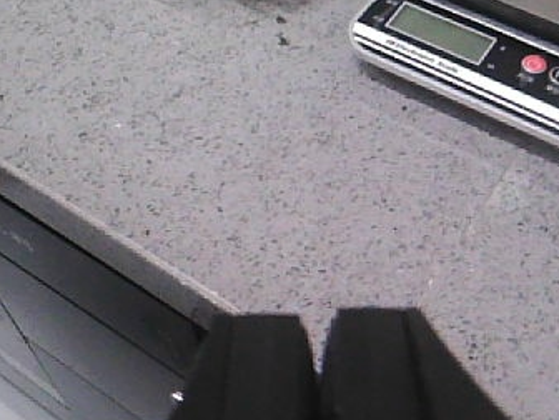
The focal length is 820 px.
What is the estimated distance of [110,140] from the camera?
1.366 feet

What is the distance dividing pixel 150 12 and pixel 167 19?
1.1cm

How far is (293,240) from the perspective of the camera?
380mm

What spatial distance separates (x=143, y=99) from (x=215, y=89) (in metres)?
0.038

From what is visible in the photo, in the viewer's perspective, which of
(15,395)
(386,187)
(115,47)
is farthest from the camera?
(15,395)

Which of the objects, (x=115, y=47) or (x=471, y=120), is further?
(x=115, y=47)

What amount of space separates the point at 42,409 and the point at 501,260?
3.157ft

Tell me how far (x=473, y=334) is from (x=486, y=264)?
0.035 m

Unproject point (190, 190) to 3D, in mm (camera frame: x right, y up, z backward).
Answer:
(-43, 9, -397)

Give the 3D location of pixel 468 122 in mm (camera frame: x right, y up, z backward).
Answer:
(97, 45, -415)

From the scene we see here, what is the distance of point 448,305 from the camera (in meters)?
0.359

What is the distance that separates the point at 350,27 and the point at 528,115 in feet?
0.340

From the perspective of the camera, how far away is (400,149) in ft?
1.336

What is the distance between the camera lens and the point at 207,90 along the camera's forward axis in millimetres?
433

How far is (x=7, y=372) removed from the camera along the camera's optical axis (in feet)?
3.730

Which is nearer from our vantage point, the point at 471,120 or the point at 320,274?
the point at 320,274

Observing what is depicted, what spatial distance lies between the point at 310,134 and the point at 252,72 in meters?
0.054

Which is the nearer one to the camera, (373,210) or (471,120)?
(373,210)

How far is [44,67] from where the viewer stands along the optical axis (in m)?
0.446

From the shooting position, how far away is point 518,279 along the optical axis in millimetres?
365

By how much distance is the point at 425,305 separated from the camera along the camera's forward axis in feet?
1.180

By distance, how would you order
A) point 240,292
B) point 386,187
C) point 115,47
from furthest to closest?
1. point 115,47
2. point 386,187
3. point 240,292

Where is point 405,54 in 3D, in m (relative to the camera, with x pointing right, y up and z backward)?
(0.065, 0.080, -0.415)
